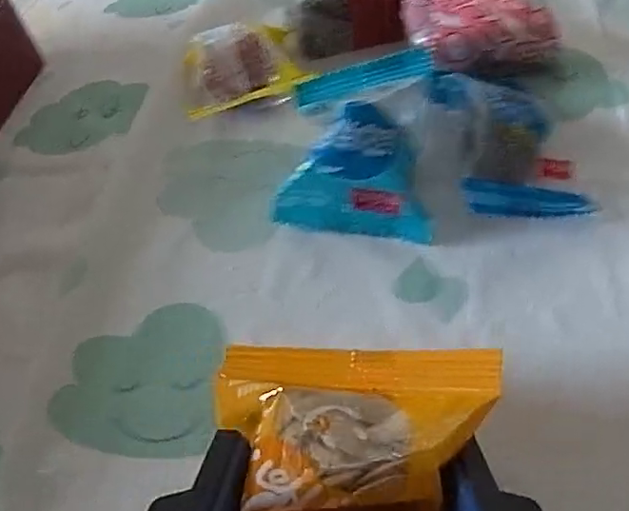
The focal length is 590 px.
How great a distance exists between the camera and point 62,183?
20.1cm

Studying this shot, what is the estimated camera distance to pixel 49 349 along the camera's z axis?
161 millimetres

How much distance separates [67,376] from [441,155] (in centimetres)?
12.3

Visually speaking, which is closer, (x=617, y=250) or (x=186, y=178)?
(x=617, y=250)

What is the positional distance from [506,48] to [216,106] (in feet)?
0.318

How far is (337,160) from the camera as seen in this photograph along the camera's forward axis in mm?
155

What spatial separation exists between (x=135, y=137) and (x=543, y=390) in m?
0.162

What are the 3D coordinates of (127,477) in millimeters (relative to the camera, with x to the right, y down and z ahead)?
(-48, 55, 135)

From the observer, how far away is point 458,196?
16.5 cm

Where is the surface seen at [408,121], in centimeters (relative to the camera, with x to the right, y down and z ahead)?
(2.6, -3.7, 15.7)

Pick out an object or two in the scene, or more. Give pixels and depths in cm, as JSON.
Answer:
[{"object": "orange packet", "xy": [354, 442], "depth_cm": 9.4}]

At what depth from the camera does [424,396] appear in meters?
0.099

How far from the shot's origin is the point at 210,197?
18.3 cm

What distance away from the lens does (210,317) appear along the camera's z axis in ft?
0.517

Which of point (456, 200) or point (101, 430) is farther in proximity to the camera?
point (456, 200)

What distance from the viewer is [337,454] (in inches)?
3.64

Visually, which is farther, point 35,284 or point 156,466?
point 35,284
